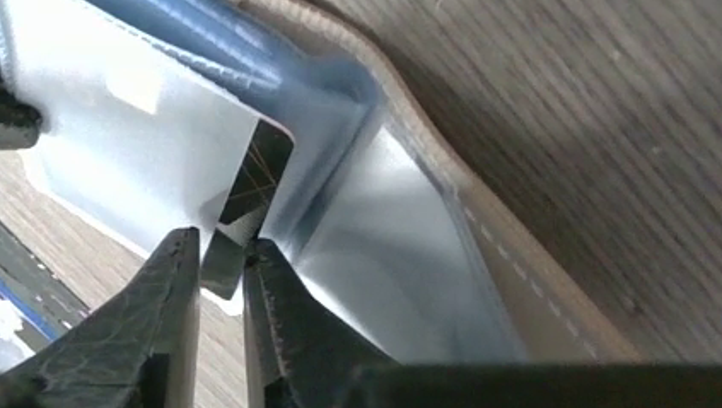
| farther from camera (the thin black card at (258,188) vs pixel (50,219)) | pixel (50,219) |
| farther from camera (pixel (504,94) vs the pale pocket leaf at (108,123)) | the pale pocket leaf at (108,123) |
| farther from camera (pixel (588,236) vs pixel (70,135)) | pixel (70,135) |
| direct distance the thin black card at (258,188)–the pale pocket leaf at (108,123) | 31 mm |
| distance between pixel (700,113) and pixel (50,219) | 191 mm |
